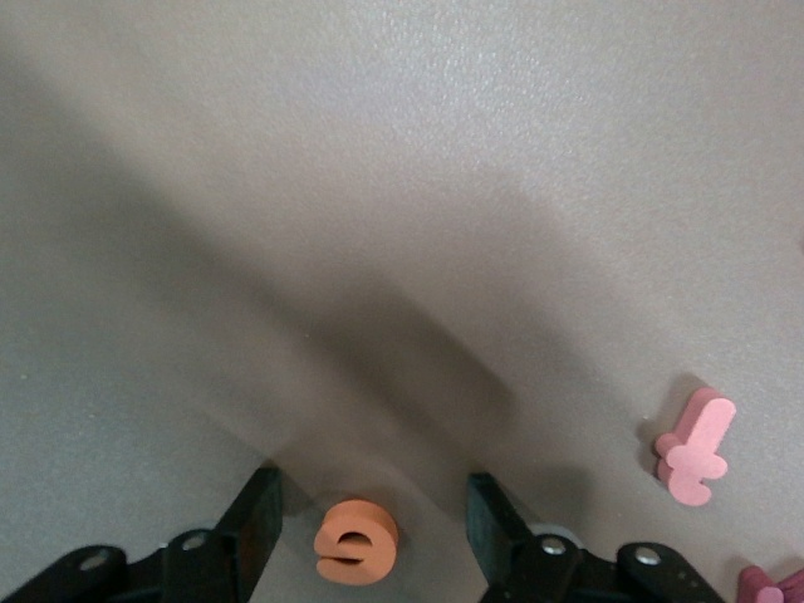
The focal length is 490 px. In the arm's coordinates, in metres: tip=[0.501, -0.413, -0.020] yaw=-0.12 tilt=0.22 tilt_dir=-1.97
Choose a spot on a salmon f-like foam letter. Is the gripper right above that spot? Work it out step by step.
Salmon f-like foam letter: at (694, 445)
Where the gripper would land: (375, 491)
Error right in the image ≈ 0.092 m
Error up in the image ≈ 0.030 m
Image right, in the arm's axes = (cos(yaw), sin(yaw)) = (cos(-0.12), sin(-0.12)) = (0.993, -0.120)
Image up, in the arm's axes = (-sin(yaw), cos(yaw)) = (0.120, 0.993)
Move = error right × image right + error up × image up = 0.092 × (0.993, -0.120) + 0.030 × (0.120, 0.993) = (0.095, 0.019) m
Goal = tip + move = (0.501, -0.413) + (0.095, 0.019) = (0.596, -0.394) m
Distance to move = √(0.095² + 0.019²) = 0.097 m
Lined up (within 0.02 m)? 0.097 ≥ 0.02, so no
